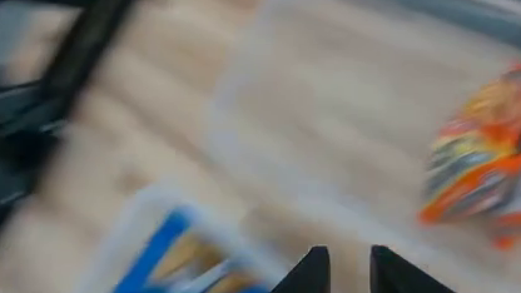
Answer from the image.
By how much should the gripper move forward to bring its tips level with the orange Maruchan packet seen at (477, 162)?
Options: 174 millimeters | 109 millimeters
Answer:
174 millimeters
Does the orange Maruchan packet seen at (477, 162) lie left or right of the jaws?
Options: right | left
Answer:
right
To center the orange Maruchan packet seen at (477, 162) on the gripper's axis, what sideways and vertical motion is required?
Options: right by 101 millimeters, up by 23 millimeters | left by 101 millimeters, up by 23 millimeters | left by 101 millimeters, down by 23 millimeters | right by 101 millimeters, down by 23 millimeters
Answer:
right by 101 millimeters, down by 23 millimeters
